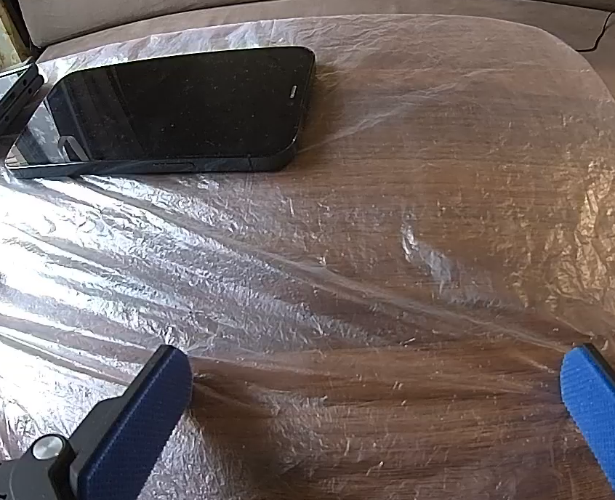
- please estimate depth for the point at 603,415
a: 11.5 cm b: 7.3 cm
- b: 7.3 cm
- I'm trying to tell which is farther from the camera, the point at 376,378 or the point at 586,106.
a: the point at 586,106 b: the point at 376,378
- a: the point at 586,106
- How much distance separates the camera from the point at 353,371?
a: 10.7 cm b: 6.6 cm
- a: 10.7 cm
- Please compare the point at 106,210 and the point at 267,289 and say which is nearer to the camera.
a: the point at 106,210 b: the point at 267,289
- b: the point at 267,289
